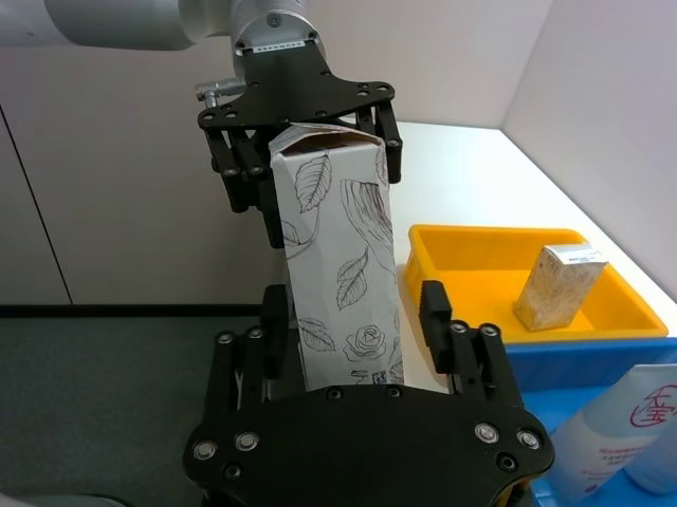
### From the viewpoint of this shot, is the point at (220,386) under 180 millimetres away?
Yes

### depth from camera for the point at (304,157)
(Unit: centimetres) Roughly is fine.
12 centimetres

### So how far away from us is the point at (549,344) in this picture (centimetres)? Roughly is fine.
39 centimetres

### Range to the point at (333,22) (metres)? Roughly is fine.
0.81 metres

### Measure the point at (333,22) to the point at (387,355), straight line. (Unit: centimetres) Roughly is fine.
83 centimetres

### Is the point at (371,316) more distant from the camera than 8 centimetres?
Yes

